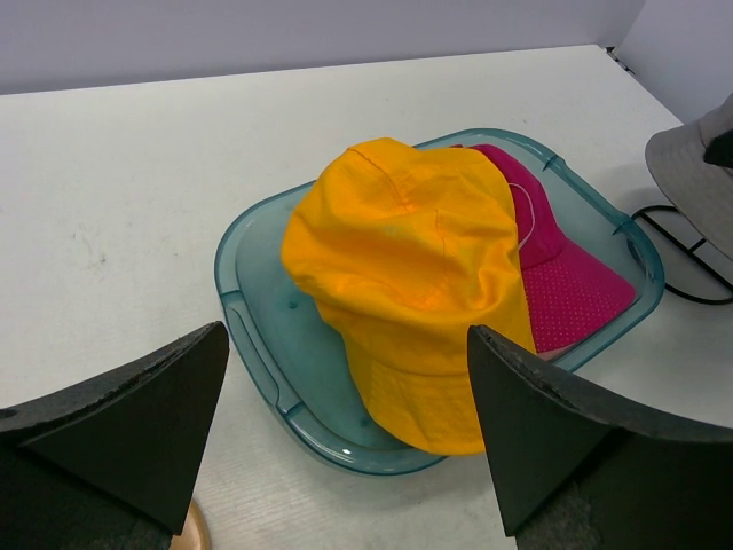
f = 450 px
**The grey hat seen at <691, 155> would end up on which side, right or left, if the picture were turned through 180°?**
left

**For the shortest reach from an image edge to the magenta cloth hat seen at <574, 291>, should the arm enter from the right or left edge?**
right

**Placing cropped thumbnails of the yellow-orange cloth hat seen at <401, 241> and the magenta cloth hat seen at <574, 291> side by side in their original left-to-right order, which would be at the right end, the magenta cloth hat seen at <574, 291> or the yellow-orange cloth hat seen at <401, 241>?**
the magenta cloth hat

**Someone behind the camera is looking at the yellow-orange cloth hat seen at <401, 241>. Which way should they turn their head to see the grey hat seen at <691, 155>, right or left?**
right

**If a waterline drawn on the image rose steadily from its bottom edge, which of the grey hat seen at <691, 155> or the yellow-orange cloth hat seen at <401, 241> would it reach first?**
the yellow-orange cloth hat

